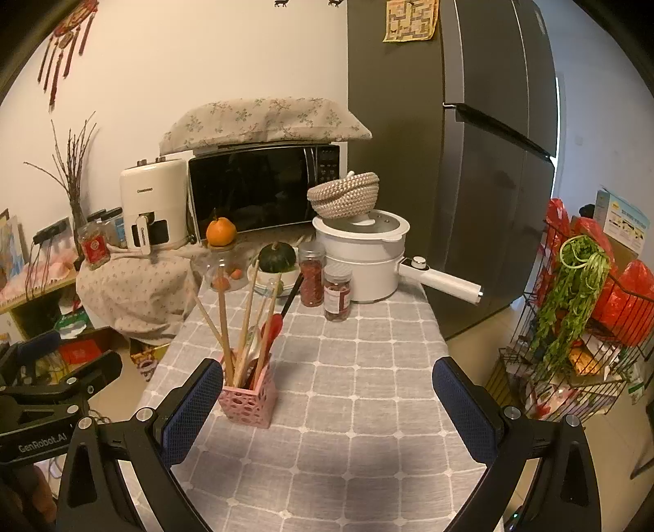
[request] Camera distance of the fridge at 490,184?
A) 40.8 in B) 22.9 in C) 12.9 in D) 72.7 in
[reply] B)
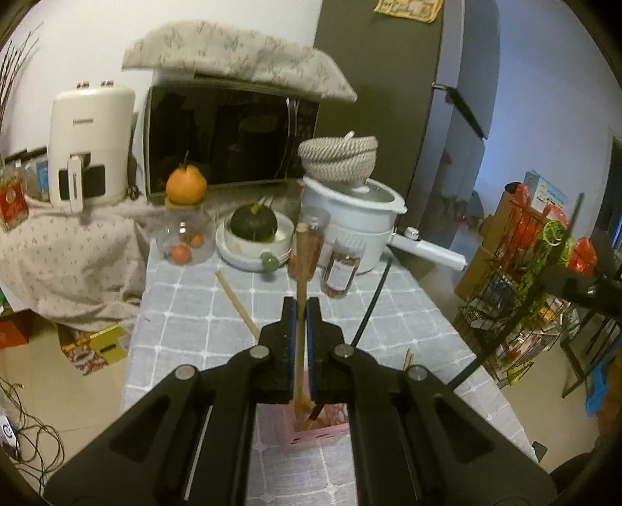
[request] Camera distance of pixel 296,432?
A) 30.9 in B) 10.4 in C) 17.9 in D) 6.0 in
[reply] D)
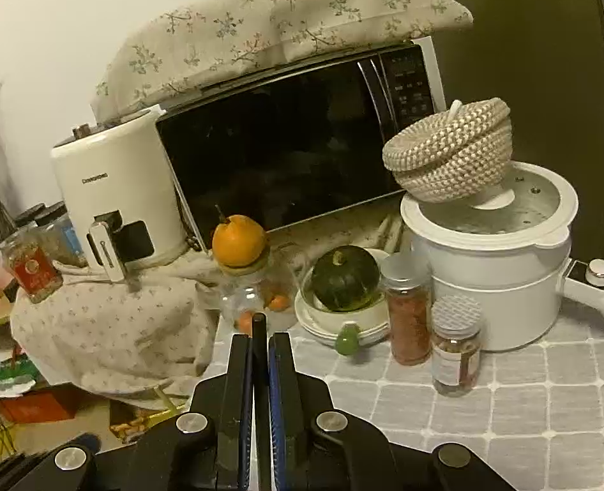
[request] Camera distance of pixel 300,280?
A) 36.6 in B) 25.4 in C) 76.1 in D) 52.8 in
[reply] B)
